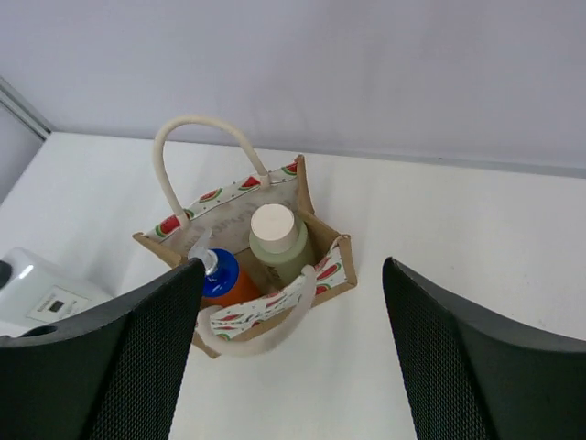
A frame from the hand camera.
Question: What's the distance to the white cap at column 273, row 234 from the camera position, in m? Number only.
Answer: 0.38

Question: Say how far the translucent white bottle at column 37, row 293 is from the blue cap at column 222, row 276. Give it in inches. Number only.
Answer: 9

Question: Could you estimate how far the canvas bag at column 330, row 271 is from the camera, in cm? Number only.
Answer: 45

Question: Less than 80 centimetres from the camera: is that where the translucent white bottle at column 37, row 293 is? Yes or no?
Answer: yes

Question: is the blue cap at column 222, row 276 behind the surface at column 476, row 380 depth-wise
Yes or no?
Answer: yes

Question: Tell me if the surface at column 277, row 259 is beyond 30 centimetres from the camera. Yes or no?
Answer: yes

